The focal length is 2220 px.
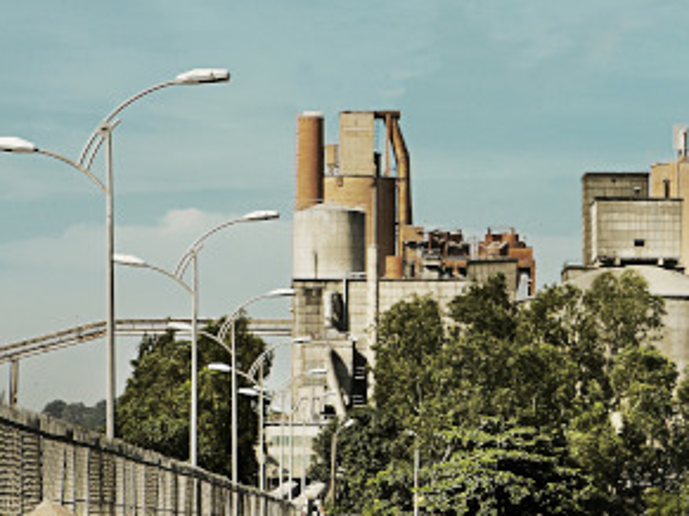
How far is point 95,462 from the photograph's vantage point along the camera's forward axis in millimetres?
37037

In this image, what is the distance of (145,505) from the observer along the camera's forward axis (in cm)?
4509

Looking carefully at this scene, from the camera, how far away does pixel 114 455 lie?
130 feet

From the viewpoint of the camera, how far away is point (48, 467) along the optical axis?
31754mm

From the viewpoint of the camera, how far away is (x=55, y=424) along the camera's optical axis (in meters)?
33.6

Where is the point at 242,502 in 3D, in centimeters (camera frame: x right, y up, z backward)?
(-356, -865, -7910)

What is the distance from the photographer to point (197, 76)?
4133 cm

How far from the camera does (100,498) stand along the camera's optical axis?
37.3 meters

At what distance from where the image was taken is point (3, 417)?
2768 cm

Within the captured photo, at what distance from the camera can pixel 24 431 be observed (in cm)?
2945
